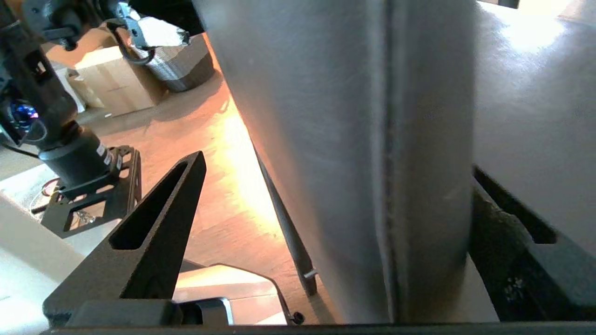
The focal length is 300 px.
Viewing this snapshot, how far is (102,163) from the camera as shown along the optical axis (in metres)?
0.489

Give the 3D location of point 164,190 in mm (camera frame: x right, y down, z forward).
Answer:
(-45, 7, 100)

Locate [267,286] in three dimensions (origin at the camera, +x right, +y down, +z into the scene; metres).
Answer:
(-0.063, 0.229, 0.577)

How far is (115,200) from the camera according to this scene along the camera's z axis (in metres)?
0.474

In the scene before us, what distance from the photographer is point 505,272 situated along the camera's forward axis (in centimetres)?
7.9

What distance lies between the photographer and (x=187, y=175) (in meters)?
0.105

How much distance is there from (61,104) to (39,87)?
33mm

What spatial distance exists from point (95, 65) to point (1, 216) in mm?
1464

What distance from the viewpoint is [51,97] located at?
42.1 cm

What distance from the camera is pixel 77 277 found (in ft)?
0.224

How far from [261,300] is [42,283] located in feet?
1.191

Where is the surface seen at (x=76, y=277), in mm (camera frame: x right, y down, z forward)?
(-52, 25, 68)

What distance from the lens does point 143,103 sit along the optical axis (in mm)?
1606

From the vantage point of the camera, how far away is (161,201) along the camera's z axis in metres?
0.097

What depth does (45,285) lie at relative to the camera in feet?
0.882

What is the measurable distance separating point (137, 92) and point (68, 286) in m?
1.738
